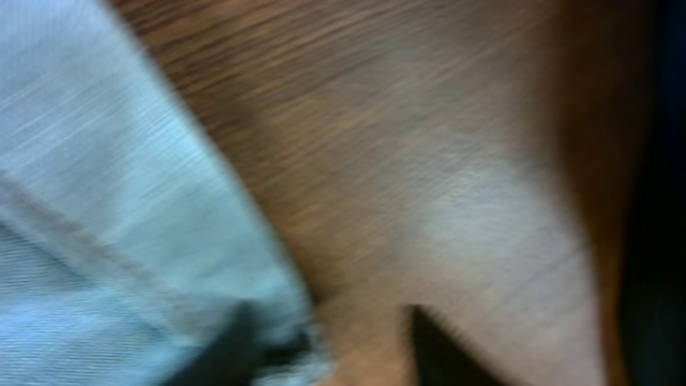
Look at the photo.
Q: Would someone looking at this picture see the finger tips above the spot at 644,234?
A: Nope.
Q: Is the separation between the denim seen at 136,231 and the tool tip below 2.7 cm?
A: Nope.
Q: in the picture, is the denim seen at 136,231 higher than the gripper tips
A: Yep.
